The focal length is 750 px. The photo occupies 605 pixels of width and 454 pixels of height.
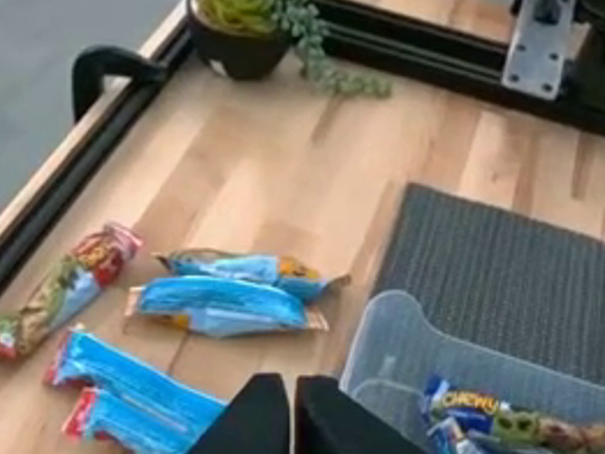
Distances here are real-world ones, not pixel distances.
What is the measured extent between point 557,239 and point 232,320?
276mm

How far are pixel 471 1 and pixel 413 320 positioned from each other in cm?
49.9

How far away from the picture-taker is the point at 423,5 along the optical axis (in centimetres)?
81.8

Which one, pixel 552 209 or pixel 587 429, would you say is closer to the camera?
pixel 587 429

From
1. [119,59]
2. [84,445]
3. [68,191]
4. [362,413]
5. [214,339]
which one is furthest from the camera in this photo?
[119,59]

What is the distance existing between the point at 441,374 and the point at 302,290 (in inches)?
4.14

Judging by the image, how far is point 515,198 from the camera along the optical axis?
63.8cm

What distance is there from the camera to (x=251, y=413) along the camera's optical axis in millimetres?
89

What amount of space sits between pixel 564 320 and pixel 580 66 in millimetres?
261

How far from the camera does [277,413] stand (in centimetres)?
8.9

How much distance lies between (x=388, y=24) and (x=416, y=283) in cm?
31.3

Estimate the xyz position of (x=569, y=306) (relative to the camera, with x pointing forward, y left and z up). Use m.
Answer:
(0.566, -0.192, -0.059)

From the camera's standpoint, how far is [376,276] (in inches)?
21.97

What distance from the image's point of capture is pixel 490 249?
23.35 inches

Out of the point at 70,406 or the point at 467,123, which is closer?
the point at 70,406

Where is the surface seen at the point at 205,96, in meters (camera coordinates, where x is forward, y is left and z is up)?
(0.673, 0.089, 0.116)

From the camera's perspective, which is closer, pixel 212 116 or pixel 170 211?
pixel 170 211

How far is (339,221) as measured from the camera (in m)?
0.593

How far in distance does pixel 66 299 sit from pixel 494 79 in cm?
44.4

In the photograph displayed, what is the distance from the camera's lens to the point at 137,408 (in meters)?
0.430

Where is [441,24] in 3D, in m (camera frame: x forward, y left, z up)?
(0.768, -0.133, 0.198)

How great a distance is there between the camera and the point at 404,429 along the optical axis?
18.55 inches

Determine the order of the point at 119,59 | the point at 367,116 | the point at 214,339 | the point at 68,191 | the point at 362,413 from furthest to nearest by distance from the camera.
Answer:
1. the point at 367,116
2. the point at 119,59
3. the point at 68,191
4. the point at 214,339
5. the point at 362,413
